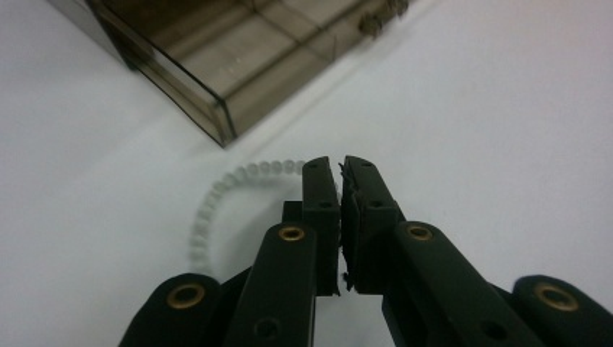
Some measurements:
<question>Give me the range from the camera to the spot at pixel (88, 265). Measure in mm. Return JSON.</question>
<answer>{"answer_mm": 128}</answer>
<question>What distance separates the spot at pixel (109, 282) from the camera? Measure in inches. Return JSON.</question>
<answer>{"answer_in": 4.9}</answer>
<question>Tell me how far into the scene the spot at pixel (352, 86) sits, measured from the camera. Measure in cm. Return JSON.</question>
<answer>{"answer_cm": 17.9}</answer>
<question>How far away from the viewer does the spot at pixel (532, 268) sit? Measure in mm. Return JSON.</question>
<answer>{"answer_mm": 130}</answer>
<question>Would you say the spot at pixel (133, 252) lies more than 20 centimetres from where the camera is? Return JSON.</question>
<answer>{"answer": false}</answer>
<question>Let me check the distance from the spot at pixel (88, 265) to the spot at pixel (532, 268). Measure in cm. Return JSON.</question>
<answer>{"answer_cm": 18.4}</answer>
